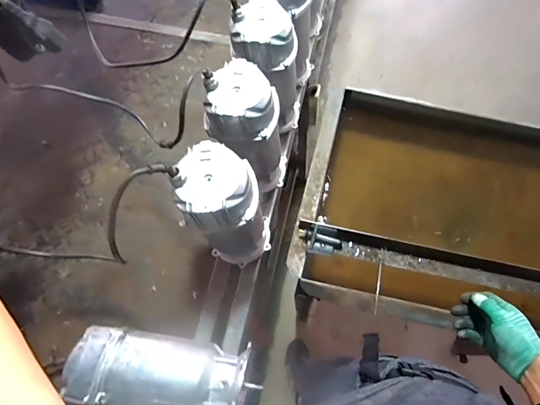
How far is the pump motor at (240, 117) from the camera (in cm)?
71.8
